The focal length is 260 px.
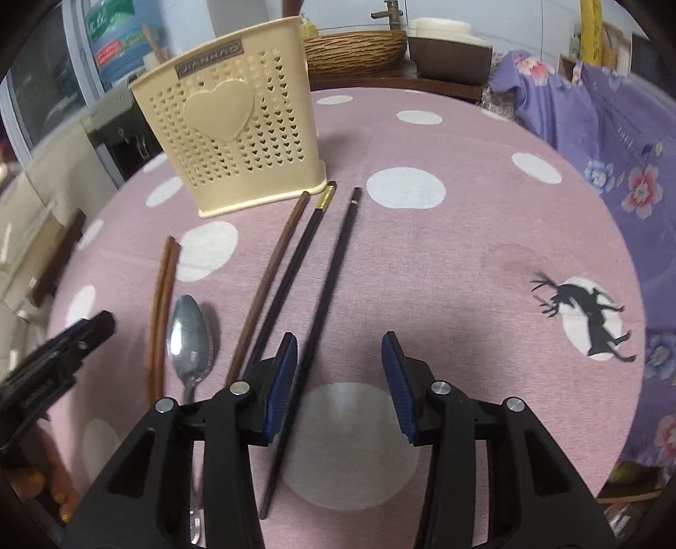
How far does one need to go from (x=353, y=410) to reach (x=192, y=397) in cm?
9.6

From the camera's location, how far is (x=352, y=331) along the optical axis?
0.469 ft

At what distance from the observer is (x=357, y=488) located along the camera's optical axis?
0.297 feet

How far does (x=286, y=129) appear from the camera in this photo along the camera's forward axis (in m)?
0.17

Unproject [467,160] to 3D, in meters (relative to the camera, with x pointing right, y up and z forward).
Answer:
(0.141, 0.123, 0.239)

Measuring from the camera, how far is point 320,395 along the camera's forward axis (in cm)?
12.3

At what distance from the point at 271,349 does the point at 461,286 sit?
12.1cm

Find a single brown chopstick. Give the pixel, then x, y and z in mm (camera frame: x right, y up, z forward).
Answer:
(271, 279), at (-45, -4, 171)

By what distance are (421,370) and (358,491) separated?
0.07 m

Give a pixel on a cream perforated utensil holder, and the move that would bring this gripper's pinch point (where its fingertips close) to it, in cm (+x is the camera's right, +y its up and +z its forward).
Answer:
(237, 135), offset (-8.0, 14.4, 4.2)

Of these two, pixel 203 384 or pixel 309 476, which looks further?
pixel 203 384

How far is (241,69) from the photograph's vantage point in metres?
0.13

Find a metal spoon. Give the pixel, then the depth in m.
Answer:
(190,338), 0.131 m

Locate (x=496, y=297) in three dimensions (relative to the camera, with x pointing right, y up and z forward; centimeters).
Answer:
(9.9, -1.5, 14.1)

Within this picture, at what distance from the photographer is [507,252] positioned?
16.1 centimetres

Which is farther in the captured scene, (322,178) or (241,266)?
(322,178)

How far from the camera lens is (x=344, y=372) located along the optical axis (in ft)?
0.42

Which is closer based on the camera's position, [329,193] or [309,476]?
[309,476]

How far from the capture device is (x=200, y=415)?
6.7cm

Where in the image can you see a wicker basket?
(355, 47)

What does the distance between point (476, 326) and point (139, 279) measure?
10.94 inches

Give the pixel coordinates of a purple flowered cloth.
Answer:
[613, 139]
